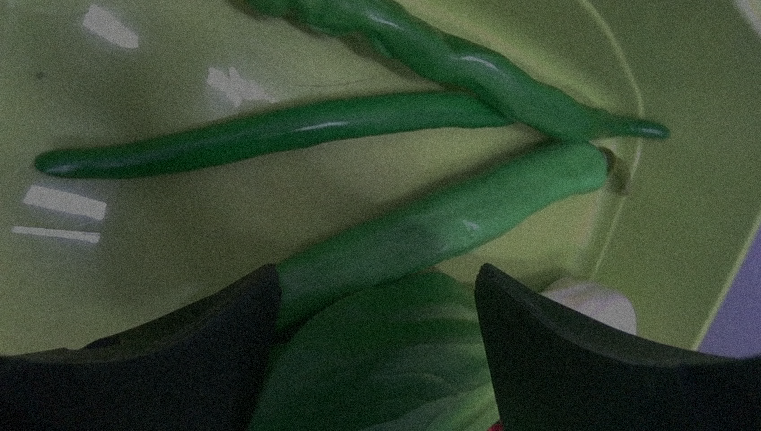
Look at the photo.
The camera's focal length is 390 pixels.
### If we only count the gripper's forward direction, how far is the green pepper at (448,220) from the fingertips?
roughly 1.1 in

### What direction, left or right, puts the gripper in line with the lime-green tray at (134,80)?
left

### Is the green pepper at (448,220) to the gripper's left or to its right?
right

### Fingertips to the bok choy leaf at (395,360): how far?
roughly 1.4 in

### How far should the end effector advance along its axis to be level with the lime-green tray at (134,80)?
roughly 1.3 in

